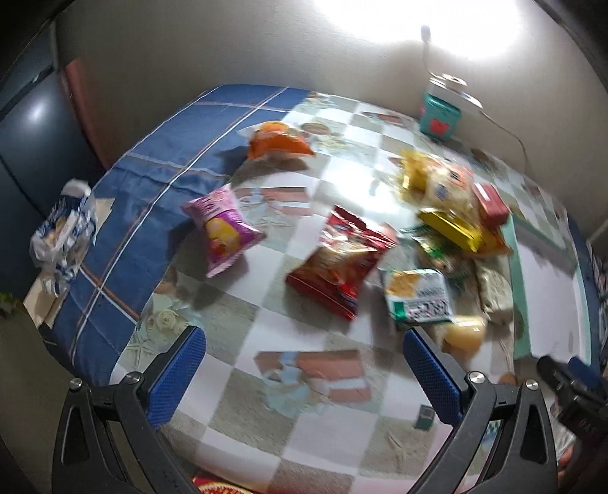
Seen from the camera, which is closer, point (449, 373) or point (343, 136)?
point (449, 373)

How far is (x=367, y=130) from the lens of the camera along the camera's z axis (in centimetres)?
48.5

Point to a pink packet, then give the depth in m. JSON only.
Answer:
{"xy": [222, 230], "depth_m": 0.239}

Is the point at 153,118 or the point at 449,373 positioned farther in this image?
the point at 153,118

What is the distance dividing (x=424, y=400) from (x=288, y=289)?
185mm

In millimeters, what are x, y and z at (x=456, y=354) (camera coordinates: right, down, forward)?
(171, 104, 204)

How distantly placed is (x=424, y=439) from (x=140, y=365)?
294 mm

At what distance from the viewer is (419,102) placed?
396 mm

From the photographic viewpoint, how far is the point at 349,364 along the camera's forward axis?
20.2 centimetres

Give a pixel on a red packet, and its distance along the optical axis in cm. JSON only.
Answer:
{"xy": [342, 258], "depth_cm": 22.2}

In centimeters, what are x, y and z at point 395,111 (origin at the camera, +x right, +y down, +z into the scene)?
(21.7, -35.5, 43.8)

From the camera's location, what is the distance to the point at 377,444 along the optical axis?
15.4cm

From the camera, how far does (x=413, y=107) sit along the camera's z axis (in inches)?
16.26

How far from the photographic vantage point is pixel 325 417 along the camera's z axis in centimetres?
17.1

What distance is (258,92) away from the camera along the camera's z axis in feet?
1.68

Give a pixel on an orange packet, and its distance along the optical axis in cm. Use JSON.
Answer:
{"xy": [279, 143], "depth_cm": 35.1}

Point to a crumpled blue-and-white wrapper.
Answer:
(63, 232)

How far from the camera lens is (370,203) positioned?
330mm

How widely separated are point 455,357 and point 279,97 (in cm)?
66.0

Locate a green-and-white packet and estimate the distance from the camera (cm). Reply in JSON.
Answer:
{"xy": [418, 296], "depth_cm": 21.0}

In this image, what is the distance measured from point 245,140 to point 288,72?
0.23 metres

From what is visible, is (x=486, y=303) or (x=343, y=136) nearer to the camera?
(x=486, y=303)
